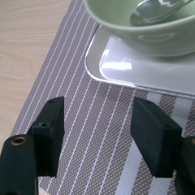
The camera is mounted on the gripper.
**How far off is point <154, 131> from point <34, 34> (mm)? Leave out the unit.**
266

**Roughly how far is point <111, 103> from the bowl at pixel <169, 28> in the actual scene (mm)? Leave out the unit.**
89

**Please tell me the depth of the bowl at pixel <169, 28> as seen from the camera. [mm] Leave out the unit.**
96

